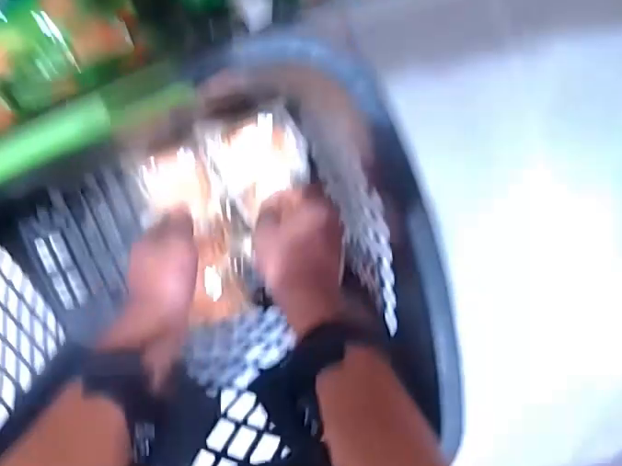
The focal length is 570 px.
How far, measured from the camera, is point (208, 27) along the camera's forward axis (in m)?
0.32

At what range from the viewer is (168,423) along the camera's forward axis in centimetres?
33.1

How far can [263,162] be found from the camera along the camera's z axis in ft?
2.59

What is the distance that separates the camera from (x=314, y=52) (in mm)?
344

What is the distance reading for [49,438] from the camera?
26.8 cm

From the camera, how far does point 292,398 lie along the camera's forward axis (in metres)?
0.36

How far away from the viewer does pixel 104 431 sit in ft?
0.94
